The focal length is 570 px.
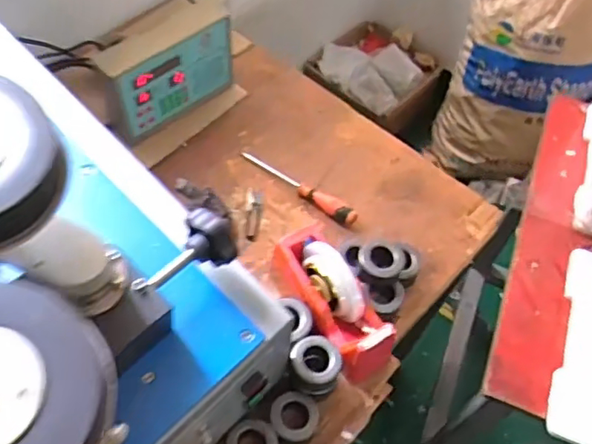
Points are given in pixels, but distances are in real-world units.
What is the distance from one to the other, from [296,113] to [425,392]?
0.77 m

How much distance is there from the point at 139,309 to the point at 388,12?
1501mm

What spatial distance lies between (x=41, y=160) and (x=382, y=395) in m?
0.53

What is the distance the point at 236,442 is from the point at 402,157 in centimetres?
53.1

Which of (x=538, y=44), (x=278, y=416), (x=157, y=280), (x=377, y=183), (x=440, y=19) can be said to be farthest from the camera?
(x=440, y=19)

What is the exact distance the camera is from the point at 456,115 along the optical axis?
1.62m

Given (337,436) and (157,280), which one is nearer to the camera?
(157,280)

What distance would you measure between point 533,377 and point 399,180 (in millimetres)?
359

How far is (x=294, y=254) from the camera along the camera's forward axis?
0.77 meters

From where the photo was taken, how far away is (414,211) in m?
0.90

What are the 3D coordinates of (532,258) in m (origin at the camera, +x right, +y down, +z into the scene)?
(0.338, 0.053, 0.839)

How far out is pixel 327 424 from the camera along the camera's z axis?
2.336 feet

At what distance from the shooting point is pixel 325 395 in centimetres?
72.4

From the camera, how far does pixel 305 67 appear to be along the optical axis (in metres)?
1.70

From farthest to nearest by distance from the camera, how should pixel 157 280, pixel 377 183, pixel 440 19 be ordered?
pixel 440 19, pixel 377 183, pixel 157 280

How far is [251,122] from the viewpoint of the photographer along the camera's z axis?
0.98 meters

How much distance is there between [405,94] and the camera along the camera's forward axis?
1661mm

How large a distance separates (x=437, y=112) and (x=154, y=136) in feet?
3.31

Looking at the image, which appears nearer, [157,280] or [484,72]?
[157,280]

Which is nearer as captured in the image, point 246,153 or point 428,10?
point 246,153

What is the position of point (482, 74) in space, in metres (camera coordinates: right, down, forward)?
(0.467, -0.370, 1.475)

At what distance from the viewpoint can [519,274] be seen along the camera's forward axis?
82.6cm

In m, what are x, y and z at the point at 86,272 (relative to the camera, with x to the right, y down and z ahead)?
(-0.173, 0.041, 0.463)
